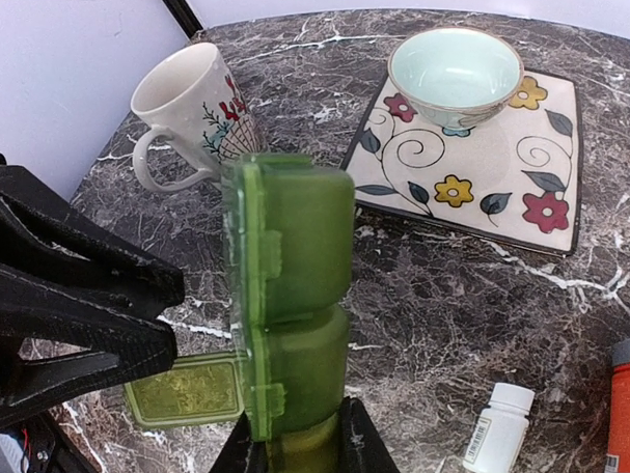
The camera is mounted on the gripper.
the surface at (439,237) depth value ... 0.277 m
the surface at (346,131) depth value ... 0.361 m
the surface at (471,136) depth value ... 0.299 m
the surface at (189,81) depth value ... 0.303 m
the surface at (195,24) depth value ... 0.652 m
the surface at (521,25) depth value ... 0.362 m
